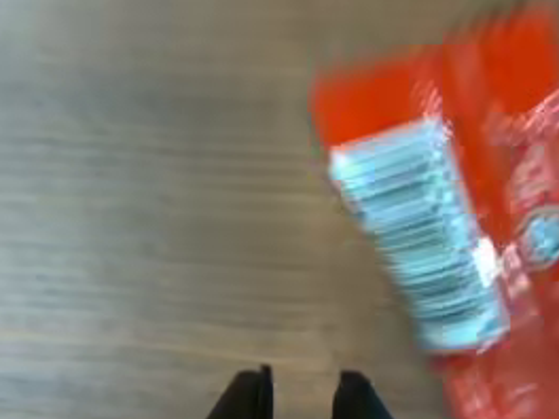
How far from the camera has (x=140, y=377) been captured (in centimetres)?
12.3

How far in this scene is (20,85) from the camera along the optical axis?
10.3 centimetres

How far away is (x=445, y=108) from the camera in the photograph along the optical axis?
92 mm

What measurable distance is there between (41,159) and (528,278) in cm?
7.6

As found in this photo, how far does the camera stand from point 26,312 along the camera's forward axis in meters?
0.12

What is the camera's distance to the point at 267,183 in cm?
10.5

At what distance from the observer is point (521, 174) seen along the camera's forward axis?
0.09 meters

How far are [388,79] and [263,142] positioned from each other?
0.02 meters

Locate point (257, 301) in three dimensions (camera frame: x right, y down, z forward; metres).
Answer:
(-0.003, 0.015, 0.114)

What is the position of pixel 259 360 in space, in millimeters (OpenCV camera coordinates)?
(-3, 25, 118)

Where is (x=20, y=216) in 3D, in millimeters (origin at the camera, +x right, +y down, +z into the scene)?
(-42, 1, 112)

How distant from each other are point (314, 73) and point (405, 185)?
0.02 metres

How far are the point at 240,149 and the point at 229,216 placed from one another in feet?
0.04

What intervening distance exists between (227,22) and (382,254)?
4.2cm

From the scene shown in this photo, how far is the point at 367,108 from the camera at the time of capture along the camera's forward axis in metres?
0.10

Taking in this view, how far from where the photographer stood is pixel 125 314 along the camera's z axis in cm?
11.8

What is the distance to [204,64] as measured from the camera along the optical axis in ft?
0.32
